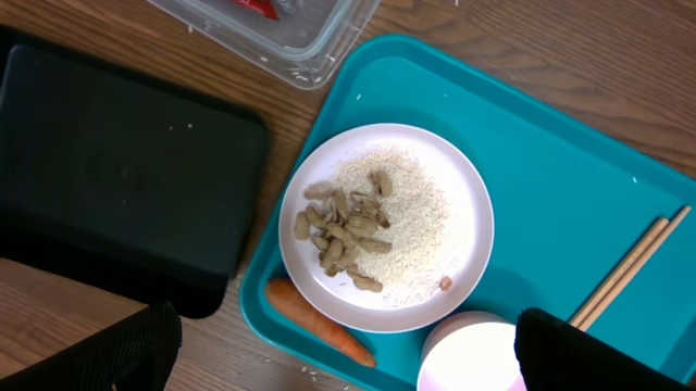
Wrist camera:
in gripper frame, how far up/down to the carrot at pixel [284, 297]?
down by 5.7 inches
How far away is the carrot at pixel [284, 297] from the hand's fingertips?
9.1 inches
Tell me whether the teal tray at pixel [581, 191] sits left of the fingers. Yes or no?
no
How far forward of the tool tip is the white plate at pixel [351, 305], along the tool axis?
7.1 inches
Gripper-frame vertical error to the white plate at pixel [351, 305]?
down by 6.5 inches
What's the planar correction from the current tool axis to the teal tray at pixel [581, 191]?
right by 8.3 inches; down by 2.5 inches
